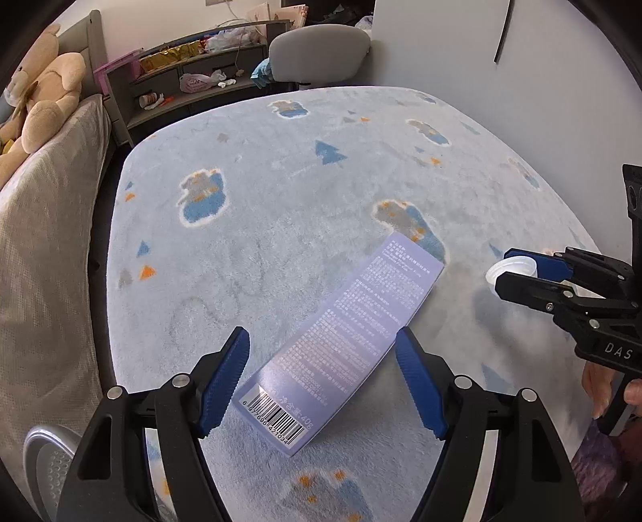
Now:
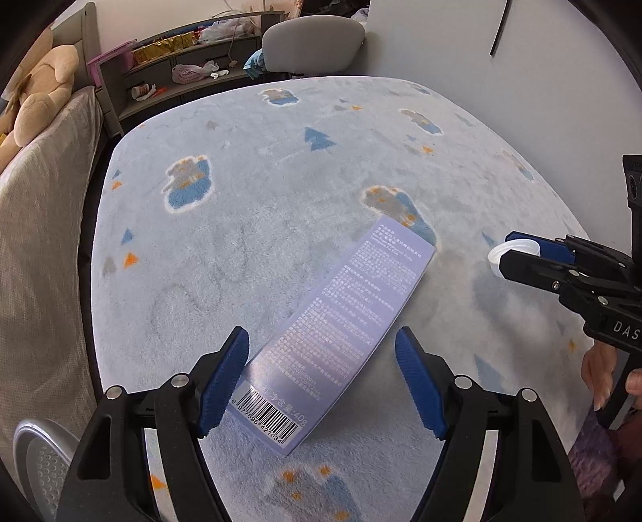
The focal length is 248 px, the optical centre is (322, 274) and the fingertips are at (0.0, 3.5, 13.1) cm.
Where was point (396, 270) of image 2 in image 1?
[405, 286]
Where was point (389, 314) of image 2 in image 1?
[395, 327]
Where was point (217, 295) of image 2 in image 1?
[235, 308]
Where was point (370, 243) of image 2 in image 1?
[382, 258]
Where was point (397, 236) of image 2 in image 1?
[408, 252]
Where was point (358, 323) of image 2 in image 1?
[366, 334]
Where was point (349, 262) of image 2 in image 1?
[361, 276]
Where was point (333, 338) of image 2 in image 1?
[341, 348]
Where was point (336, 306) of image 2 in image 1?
[347, 318]
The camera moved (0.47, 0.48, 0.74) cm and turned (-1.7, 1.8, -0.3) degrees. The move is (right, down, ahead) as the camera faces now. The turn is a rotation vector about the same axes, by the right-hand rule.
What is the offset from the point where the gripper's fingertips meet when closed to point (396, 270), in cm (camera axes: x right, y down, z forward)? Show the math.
In image 1: (405, 286)
Lens distortion: small
With the camera's turn undone = (405, 286) rotated by (1.7, -1.8, 0.3) degrees = (396, 279)
Parallax in y = 279 − 270 = 9 px, too small to triangulate
Depth ≈ 13.8 cm
Right of the camera = (x − centre x) × depth / focal length = (396 − 322) × 13.8 / 248 = 4.1 cm
Down from the camera = (y − centre y) × depth / focal length = (270 − 274) × 13.8 / 248 = -0.2 cm
Offset = (right, down, depth) − fingertips = (4.1, -0.2, 13.8) − (0.0, 3.5, 13.1) = (4.1, -3.7, 0.7) cm
Would the fingertips close on that exact spot? no
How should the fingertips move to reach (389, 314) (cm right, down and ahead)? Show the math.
In image 1: (395, 327)
Lens distortion: small
With the camera's turn undone = (395, 327) rotated by (1.7, -1.8, 0.3) degrees = (386, 319)
Parallax in y = 319 − 314 = 5 px, too small to triangulate
Depth ≈ 12.6 cm
Right of the camera = (x − centre x) × depth / focal length = (389 − 322) × 12.6 / 248 = 3.4 cm
Down from the camera = (y − centre y) × depth / focal length = (314 − 274) × 12.6 / 248 = 2.0 cm
Offset = (right, down, depth) − fingertips = (3.4, 2.0, 12.6) − (0.0, 3.5, 13.1) = (3.4, -1.5, -0.5) cm
Would the fingertips close on that exact spot? maybe
